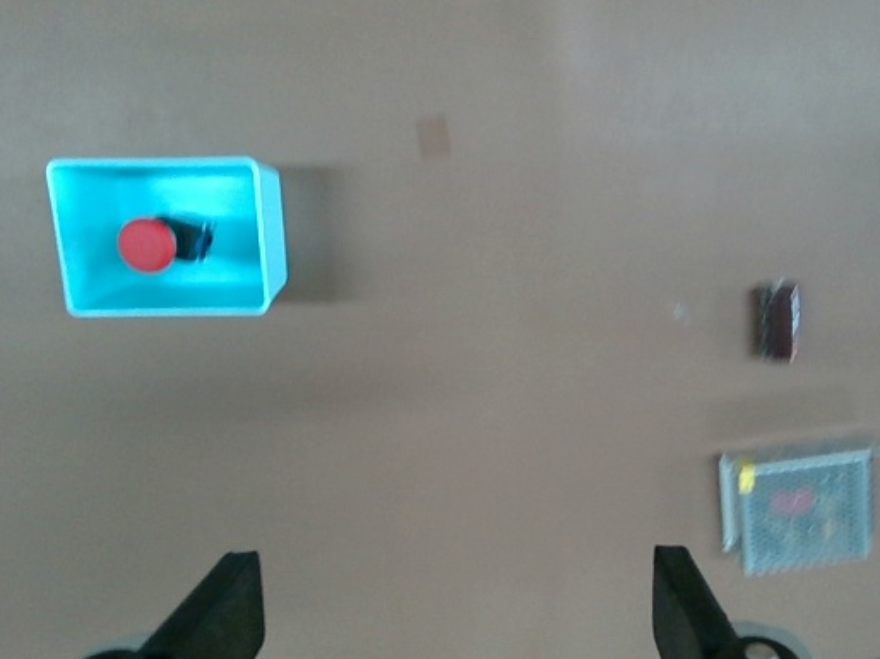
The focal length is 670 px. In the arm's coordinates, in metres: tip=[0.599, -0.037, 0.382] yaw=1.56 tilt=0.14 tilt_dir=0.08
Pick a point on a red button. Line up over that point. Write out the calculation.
Red button: pixel (146, 238)
Spot straight below the gripper: (484, 280)
Gap right in the image ≈ -0.231 m
Gap up in the image ≈ 0.050 m
Image right, in the arm's axes = (cos(yaw), sin(yaw)) = (cos(1.56), sin(1.56)) = (0.011, 1.000)
Image up, in the arm's axes = (-sin(yaw), cos(yaw)) = (-1.000, 0.011)
Move = gap right × image right + gap up × image up = -0.231 × (0.011, 1.000) + 0.050 × (-1.000, 0.011) = (-0.053, -0.230) m
Target = tip + move = (0.599, -0.037) + (-0.053, -0.230) = (0.546, -0.267) m
Distance to move = √((-0.053)² + (-0.230)²) = 0.236 m
Lined up to begin with (within 0.02 m)? 0.236 ≥ 0.02, so no
